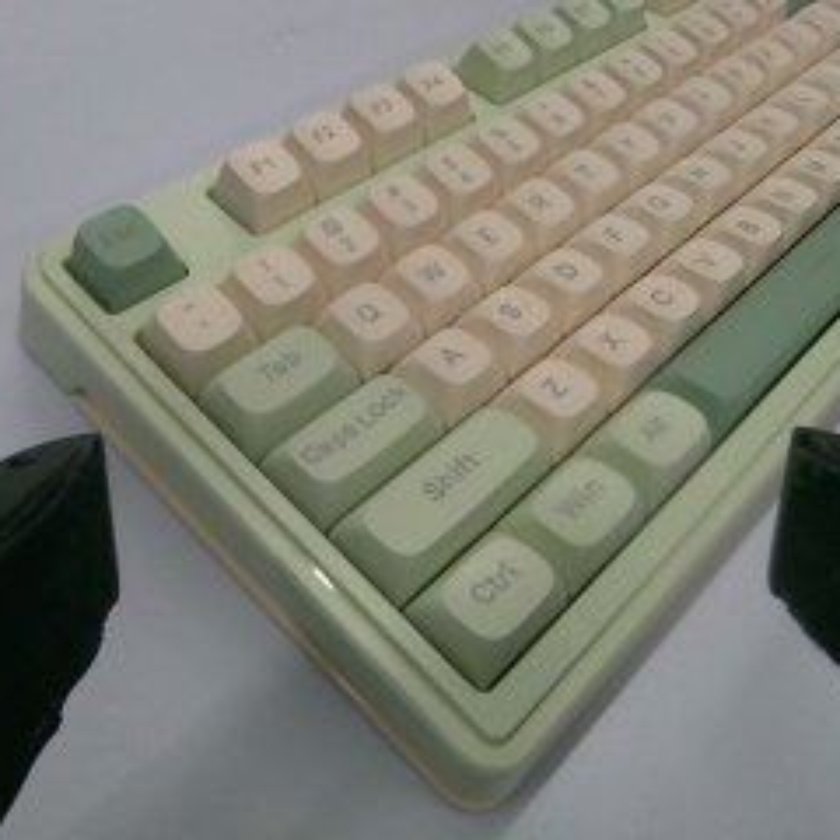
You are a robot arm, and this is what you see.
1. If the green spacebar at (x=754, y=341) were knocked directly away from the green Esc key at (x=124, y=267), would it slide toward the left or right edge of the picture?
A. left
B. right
B
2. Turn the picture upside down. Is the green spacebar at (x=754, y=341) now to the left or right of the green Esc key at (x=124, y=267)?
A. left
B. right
A
